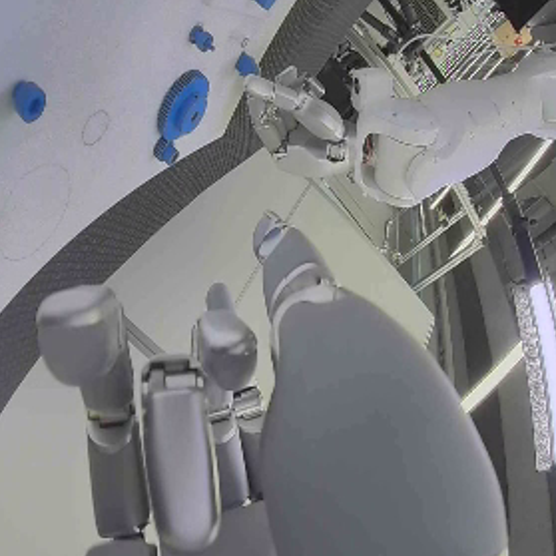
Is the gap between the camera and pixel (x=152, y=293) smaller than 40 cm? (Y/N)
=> N.
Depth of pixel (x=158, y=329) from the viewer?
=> About 100.9 cm.
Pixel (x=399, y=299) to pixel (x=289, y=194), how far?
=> About 74.0 cm.
